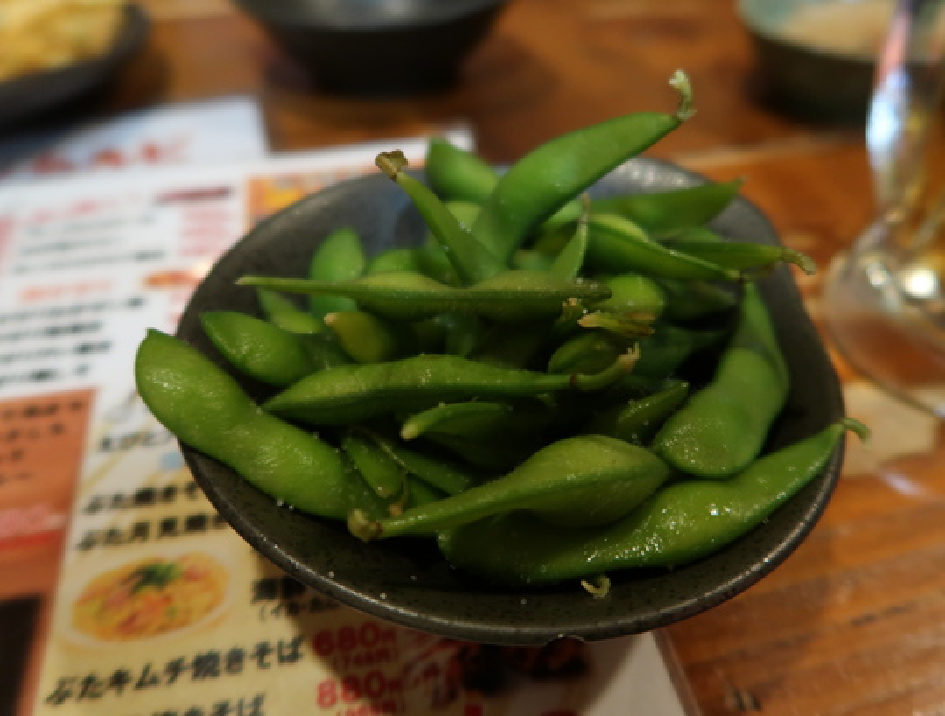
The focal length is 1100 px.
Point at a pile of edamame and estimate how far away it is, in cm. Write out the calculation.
Location: (515, 373)
Opposite edges: (142, 384), (851, 421)
Span in pixels = √((851 − 142)² + (421 − 384)²) = 710 px
Physical span ≈ 11.6 cm
Distance = focal length × physical span / span in pixels = 1100 × 11.6 / 710 = 18.0 cm
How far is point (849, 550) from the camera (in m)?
0.217
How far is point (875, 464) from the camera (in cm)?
23.5
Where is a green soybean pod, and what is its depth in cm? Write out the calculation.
Location: (648, 526)
Opposite edges: (459, 568), (861, 431)
Span in pixels = √((861 − 459)² + (568 − 431)²) = 425 px
Physical span ≈ 6.6 cm
Distance = focal length × physical span / span in pixels = 1100 × 6.6 / 425 = 17.1 cm
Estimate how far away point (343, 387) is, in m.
0.177
